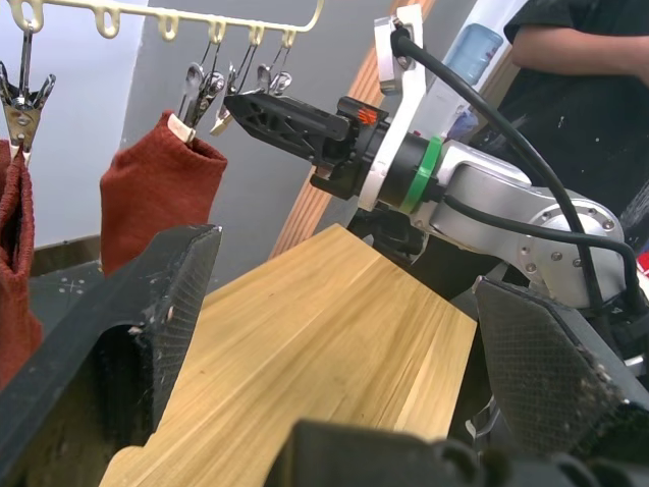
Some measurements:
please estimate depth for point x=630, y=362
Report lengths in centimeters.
22.2cm
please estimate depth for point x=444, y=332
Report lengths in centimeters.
51.2cm
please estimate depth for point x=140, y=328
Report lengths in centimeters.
6.0cm
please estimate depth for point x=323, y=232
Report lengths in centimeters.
65.9cm
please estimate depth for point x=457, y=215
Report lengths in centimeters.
24.1cm
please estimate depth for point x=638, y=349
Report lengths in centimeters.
22.2cm
